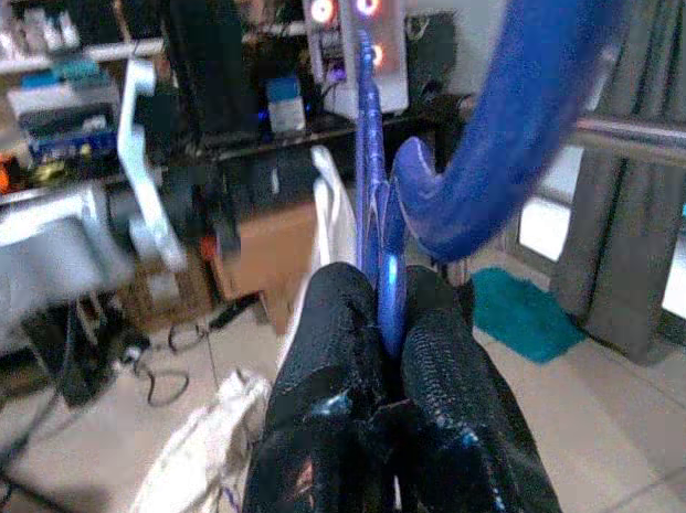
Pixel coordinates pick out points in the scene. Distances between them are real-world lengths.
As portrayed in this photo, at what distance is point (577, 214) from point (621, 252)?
0.129 meters

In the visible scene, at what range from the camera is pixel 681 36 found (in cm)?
84.3

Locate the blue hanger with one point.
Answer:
(524,123)

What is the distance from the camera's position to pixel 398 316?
7.3cm

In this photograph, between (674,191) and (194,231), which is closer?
(194,231)

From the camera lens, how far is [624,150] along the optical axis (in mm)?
205

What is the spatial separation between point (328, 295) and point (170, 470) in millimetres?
1188

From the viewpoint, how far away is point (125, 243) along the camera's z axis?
26.4 cm

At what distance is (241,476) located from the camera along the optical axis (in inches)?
42.56

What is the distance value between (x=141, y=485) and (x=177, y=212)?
1088 mm

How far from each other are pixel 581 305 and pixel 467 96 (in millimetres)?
1008

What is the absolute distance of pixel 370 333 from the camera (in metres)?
0.069

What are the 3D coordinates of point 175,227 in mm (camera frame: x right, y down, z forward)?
(-100, -17, 264)

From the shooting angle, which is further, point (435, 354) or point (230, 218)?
point (230, 218)

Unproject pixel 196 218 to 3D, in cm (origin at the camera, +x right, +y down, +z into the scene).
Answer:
(-8.9, -2.3, 26.7)

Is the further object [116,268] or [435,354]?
[116,268]

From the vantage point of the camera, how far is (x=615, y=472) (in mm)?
915

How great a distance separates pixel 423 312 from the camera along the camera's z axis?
0.076m
